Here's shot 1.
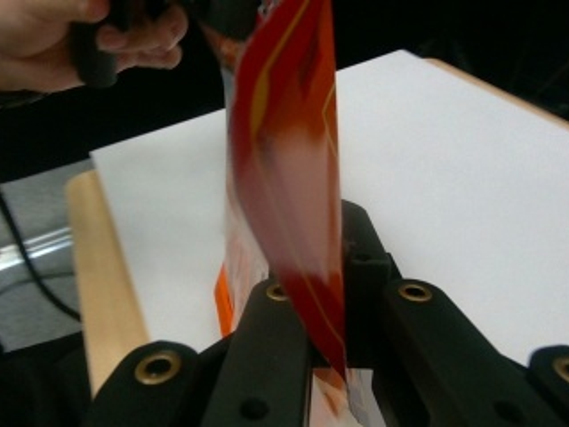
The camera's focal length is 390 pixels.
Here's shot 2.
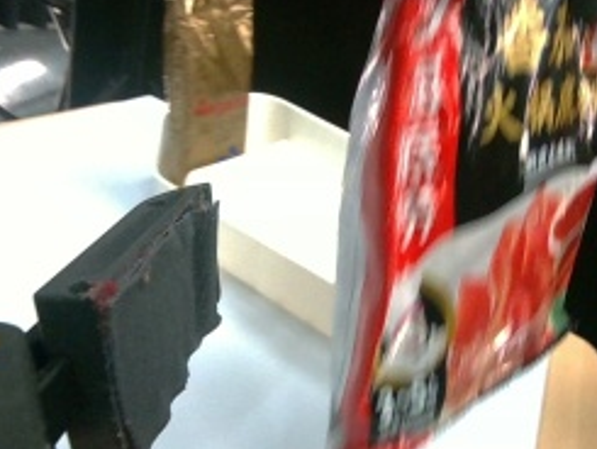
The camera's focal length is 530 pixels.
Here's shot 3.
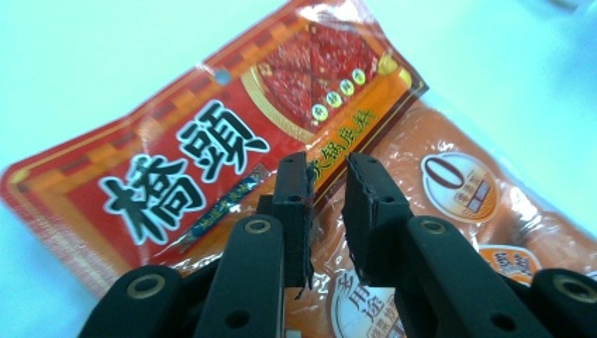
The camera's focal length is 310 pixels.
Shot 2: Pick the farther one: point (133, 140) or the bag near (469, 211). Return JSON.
{"result": "point (133, 140)"}
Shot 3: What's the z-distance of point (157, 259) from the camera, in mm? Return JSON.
{"result_mm": 113}
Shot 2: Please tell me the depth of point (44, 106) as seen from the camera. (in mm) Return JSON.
{"result_mm": 1921}
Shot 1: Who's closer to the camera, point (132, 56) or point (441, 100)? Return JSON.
{"result": "point (132, 56)"}
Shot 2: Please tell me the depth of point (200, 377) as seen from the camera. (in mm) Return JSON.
{"result_mm": 323}
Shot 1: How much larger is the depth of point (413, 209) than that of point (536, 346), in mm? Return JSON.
{"result_mm": 104}
